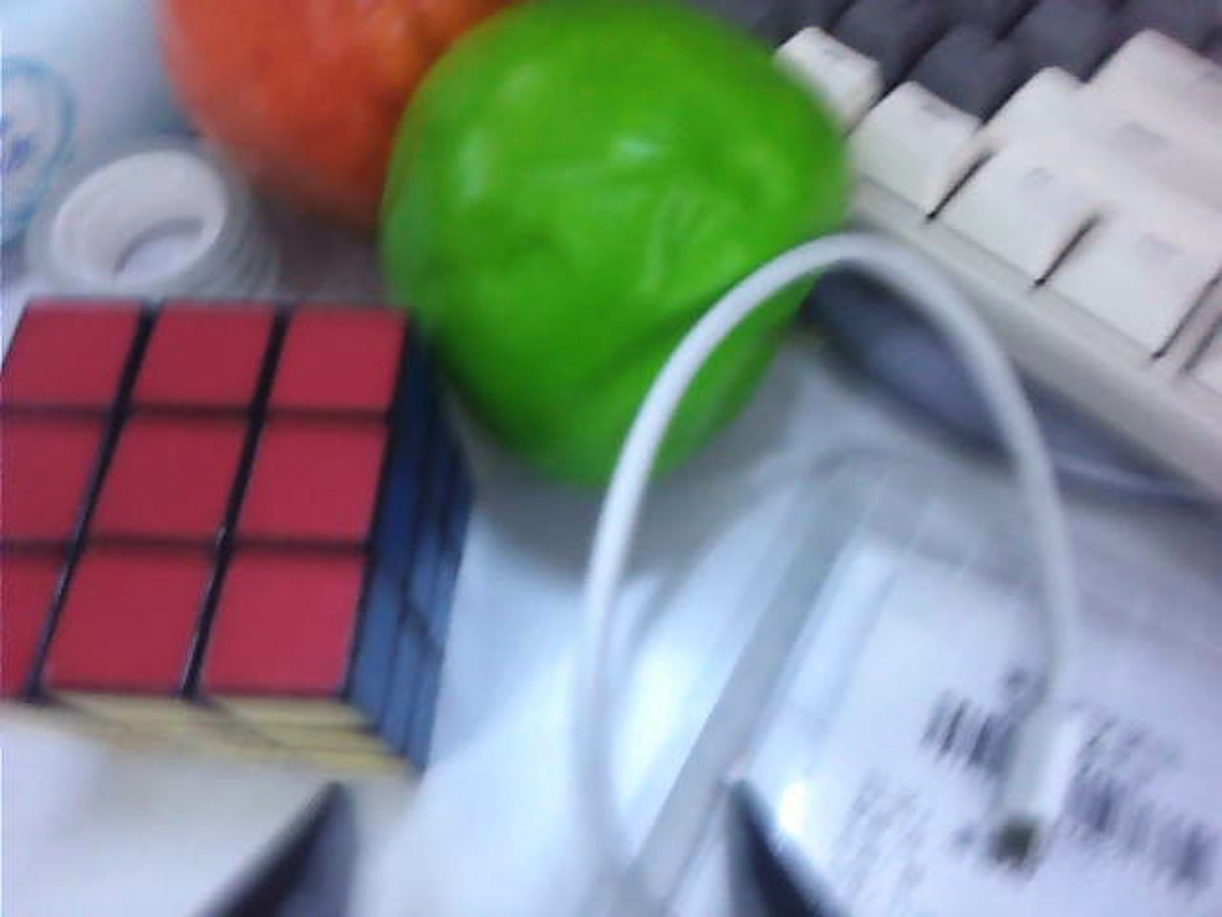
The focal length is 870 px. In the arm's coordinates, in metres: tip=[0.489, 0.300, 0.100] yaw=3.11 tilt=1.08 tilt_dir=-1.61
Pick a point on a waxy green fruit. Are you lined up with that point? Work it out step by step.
Waxy green fruit: at (611, 230)
Going straight down, the gripper lands at: (562, 853)
Error right in the image ≈ 0.006 m
Error up in the image ≈ 0.070 m
Image right, in the arm's axes = (cos(yaw), sin(yaw)) = (cos(3.11), sin(3.11)) = (-1.000, 0.032)
Image up, in the arm's axes = (-sin(yaw), cos(yaw)) = (-0.032, -1.000)
Move = error right * image right + error up * image up = 0.006 * (-1.000, 0.032) + 0.070 * (-0.032, -1.000) = (-0.008, -0.070) m
Goal = tip + move = (0.489, 0.300) + (-0.008, -0.070) = (0.481, 0.230) m
Distance to move = sqrt((-0.008)^2 + (-0.070)^2) = 0.070 m
Lined up (within 0.02 m)? 0.070 >= 0.02, so no
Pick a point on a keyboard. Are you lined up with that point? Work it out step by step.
Keyboard: at (1032, 213)
Going straight down, the gripper lands at: (562, 853)
Error right in the image ≈ 0.084 m
Error up in the image ≈ 0.107 m
Image right, in the arm's axes = (cos(yaw), sin(yaw)) = (cos(3.11), sin(3.11)) = (-1.000, 0.032)
Image up, in the arm's axes = (-sin(yaw), cos(yaw)) = (-0.032, -1.000)
Move = error right * image right + error up * image up = 0.084 * (-1.000, 0.032) + 0.107 * (-0.032, -1.000) = (-0.087, -0.104) m
Goal = tip + move = (0.489, 0.300) + (-0.087, -0.104) = (0.402, 0.196) m
Distance to move = sqrt((-0.087)^2 + (-0.104)^2) = 0.136 m
Lined up (within 0.02 m)? 0.136 >= 0.02, so no
